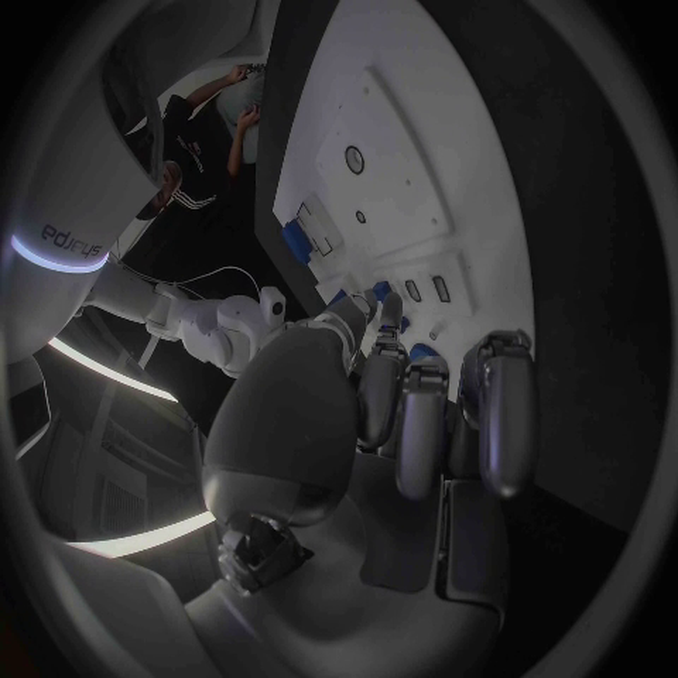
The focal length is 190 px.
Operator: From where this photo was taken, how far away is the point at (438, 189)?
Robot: Around 11.0 centimeters
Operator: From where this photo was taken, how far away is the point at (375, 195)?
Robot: Around 15.0 centimeters
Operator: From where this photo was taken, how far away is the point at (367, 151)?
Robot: Around 12.4 centimeters
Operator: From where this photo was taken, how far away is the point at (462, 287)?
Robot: Around 13.8 centimeters
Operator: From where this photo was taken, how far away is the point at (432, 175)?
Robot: Around 10.6 centimeters
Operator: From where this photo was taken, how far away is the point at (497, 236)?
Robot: Around 9.7 centimeters
